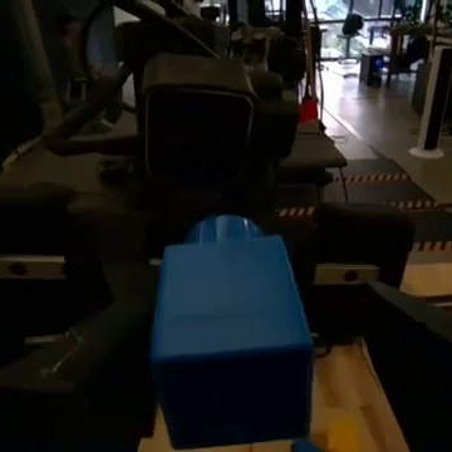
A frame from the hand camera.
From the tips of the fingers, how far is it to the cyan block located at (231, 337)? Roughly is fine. I estimate 0.03 m.
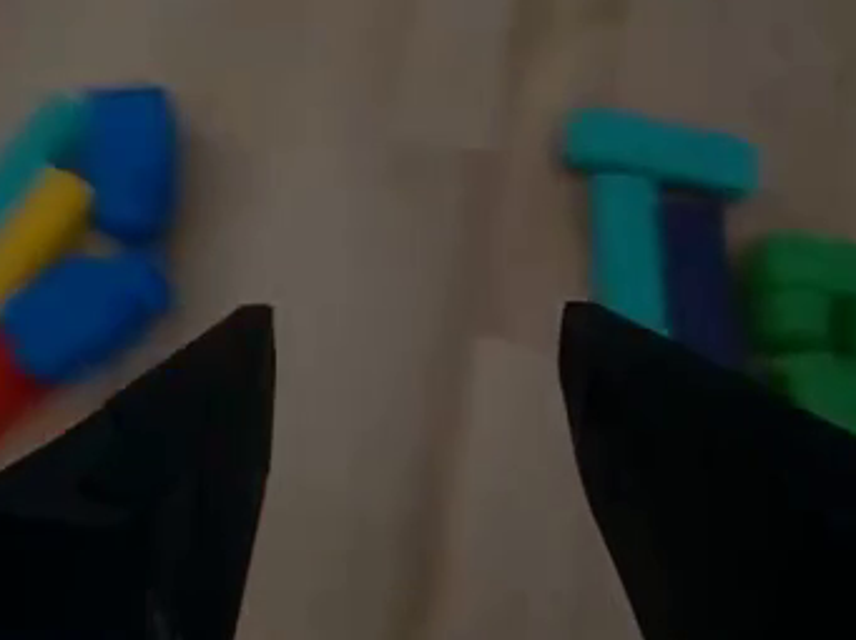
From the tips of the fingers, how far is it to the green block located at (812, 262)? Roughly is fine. I estimate 0.24 m.
